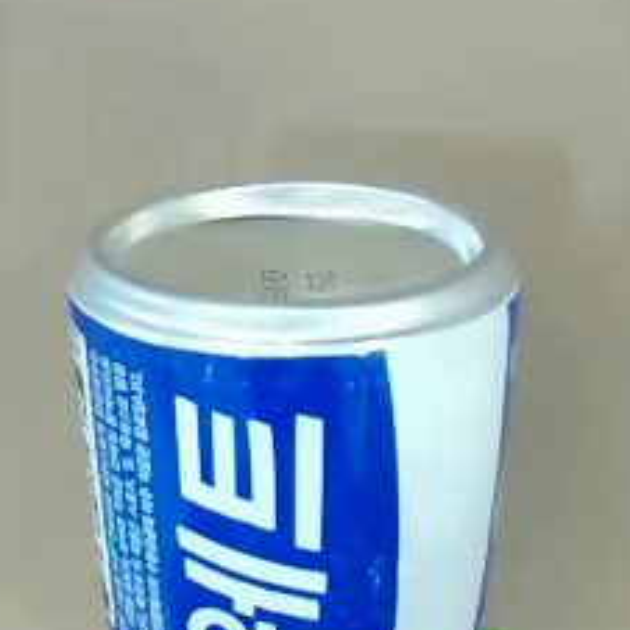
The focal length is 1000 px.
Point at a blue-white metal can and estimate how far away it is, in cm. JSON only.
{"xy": [296, 347], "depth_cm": 9.0}
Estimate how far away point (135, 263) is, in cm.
11.0
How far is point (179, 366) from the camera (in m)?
0.094
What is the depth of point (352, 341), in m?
0.090
